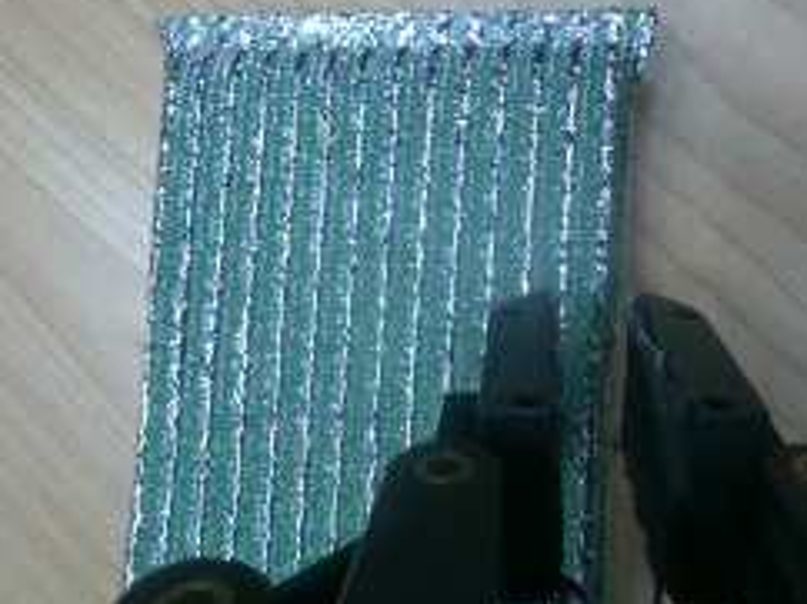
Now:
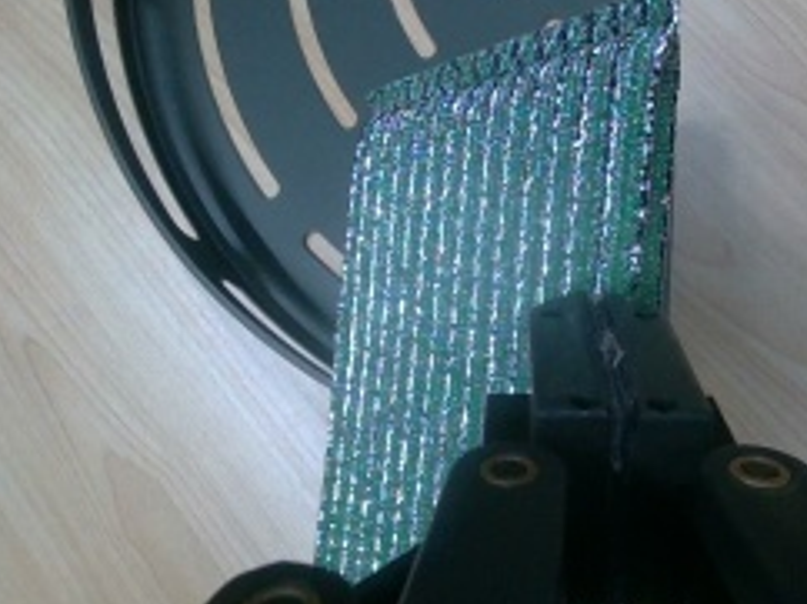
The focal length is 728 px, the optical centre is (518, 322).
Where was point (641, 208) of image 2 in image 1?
moved
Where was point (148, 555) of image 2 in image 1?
out of view
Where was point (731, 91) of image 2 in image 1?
out of view
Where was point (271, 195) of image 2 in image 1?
out of view
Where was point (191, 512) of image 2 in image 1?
out of view
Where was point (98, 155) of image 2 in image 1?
out of view
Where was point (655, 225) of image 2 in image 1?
moved
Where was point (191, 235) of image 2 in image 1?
out of view
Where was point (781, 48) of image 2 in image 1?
out of view
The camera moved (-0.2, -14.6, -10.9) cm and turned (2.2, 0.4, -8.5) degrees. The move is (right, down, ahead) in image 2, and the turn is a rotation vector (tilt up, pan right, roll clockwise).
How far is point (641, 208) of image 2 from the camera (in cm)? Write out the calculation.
Match in image 1: it moved, so can't triangulate
Depth ≈ 12.3 cm
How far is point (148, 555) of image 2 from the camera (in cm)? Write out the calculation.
Match in image 1: out of view, so can't triangulate
Depth ≈ 26.9 cm
